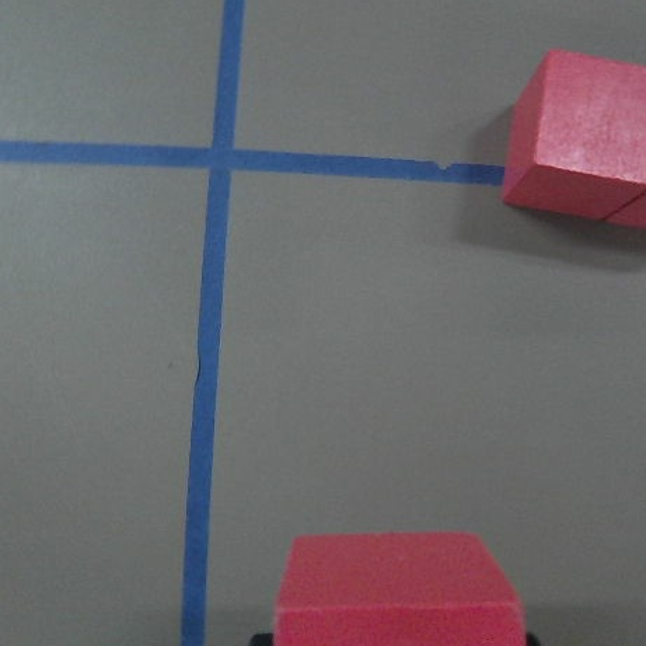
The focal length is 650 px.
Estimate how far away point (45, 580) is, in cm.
27.6
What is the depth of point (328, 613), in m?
0.13
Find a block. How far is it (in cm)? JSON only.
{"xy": [355, 589], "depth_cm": 13.7}
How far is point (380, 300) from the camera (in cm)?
29.8
